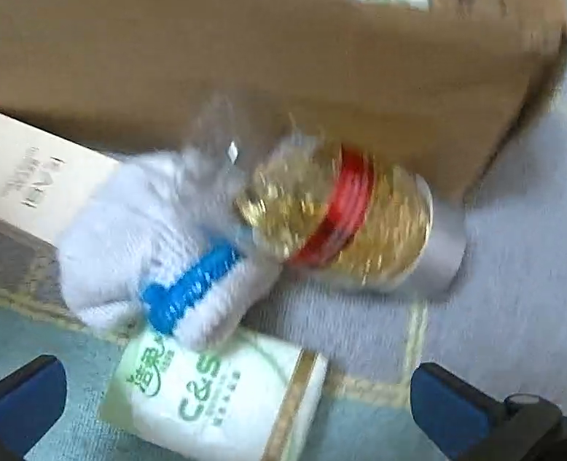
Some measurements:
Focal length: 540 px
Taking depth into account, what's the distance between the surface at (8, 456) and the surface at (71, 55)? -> ~13.5 cm
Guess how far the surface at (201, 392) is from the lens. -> ~15.4 cm
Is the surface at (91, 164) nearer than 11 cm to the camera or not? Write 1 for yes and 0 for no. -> 0
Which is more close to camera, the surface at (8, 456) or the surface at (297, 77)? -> The surface at (8, 456)
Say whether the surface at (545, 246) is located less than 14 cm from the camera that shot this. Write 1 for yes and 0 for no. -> 0
